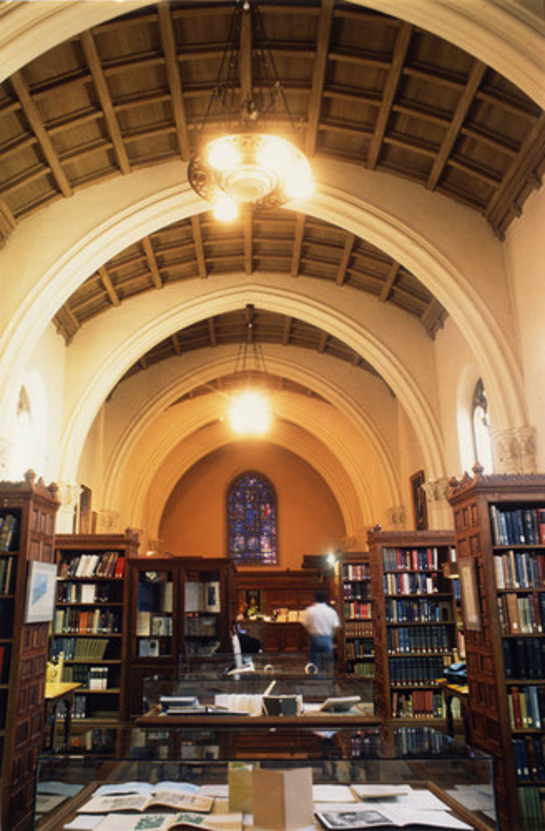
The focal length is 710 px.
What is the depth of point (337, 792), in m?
2.492
